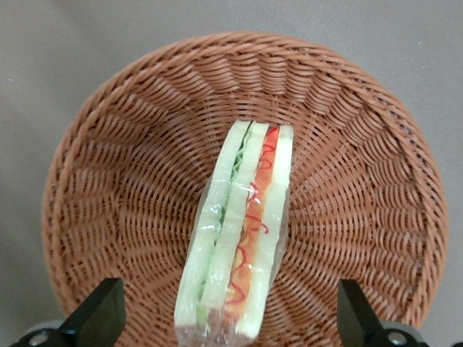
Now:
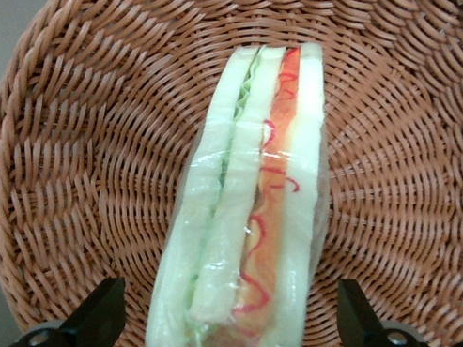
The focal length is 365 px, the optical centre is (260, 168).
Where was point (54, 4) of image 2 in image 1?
[112, 82]
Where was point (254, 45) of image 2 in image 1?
[248, 118]
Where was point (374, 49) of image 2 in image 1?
[330, 128]
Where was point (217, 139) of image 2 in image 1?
[219, 193]
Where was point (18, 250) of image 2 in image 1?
[63, 247]
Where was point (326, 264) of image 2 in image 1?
[282, 273]
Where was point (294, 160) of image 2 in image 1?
[267, 213]
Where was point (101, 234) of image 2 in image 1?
[118, 238]
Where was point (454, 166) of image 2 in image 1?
[376, 214]
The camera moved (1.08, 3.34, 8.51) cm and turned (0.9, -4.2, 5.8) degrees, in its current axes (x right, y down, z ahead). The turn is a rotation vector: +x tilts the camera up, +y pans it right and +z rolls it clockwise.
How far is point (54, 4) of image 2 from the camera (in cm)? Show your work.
Same point in image 1: (112, 82)
Lens distortion: small
With the camera's turn undone = (112, 82) rotated by (-0.9, 4.2, -5.8) degrees = (135, 104)
Parallax in y = 104 - 4 = 100 px
Pixels from centre = 104 - 168 = -64 px
Depth = (focal length · move down - pixels from centre · move ahead) / parallax = (365 · 3.34 - (-64) · 8.51) / 100 = (1219.1 - (-544.64)) / 100 = 1763.74 / 100 = 17.6 cm
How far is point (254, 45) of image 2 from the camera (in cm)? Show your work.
Same point in image 1: (248, 118)
Lens distortion: small
With the camera's turn undone = (248, 118) rotated by (-0.9, 4.2, -5.8) degrees = (270, 124)
Parallax in y = 124 - 45 = 79 px
Pixels from centre = 124 - 168 = -44 px
Depth = (focal length · move down - pixels from centre · move ahead) / parallax = (365 · 3.34 - (-44) · 8.51) / 79 = (1219.1 - (-374.44)) / 79 = 1593.54 / 79 = 20.2 cm
